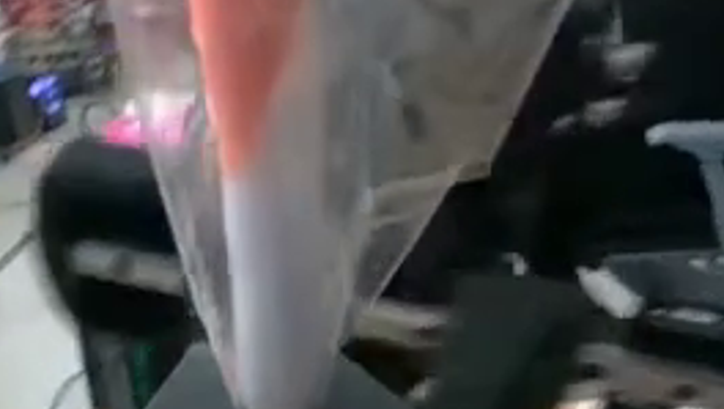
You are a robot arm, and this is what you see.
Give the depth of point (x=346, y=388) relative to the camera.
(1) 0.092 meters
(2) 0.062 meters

1

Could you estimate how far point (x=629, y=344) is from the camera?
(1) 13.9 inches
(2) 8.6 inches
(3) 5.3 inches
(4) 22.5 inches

2

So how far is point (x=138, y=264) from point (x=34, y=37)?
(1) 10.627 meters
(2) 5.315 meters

2

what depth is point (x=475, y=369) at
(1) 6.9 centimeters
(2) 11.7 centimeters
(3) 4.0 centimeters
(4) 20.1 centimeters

4

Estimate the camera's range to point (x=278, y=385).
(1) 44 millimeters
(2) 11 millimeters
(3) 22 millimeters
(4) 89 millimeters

4

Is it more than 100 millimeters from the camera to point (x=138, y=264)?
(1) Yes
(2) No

1

